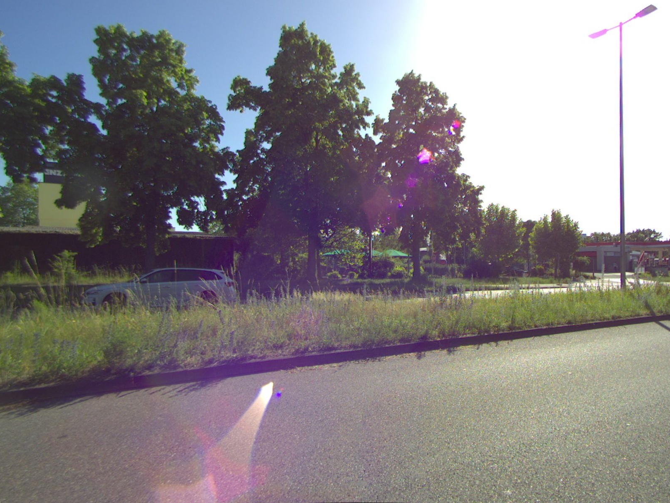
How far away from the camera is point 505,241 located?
4626cm

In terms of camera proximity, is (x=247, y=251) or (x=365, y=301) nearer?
(x=365, y=301)

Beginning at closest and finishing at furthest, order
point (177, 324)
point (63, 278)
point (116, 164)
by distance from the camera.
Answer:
point (177, 324) < point (116, 164) < point (63, 278)

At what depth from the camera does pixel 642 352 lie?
20.4 feet

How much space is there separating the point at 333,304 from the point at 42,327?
4.46 meters

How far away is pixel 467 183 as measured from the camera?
108 ft

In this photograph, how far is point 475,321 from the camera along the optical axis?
25.5 feet

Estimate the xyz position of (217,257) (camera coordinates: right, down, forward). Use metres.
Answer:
(-9.56, 0.49, 34.70)

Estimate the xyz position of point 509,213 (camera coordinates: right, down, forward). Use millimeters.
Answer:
(19805, -4140, 45472)

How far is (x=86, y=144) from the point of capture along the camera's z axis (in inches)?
844

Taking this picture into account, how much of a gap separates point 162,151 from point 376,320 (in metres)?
18.9

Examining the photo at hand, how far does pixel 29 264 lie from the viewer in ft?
95.8

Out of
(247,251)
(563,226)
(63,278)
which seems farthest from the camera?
(563,226)

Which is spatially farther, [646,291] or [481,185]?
[481,185]

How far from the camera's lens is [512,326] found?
788cm

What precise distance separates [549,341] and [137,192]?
23.3 meters

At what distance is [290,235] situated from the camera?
109 ft

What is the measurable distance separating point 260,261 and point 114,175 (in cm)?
1540

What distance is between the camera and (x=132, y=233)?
26.0 m

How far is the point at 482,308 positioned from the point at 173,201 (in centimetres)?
2356

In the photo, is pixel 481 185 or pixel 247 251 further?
pixel 247 251

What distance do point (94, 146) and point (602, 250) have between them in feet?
256

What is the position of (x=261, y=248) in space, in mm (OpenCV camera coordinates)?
(-6692, -271, 38269)
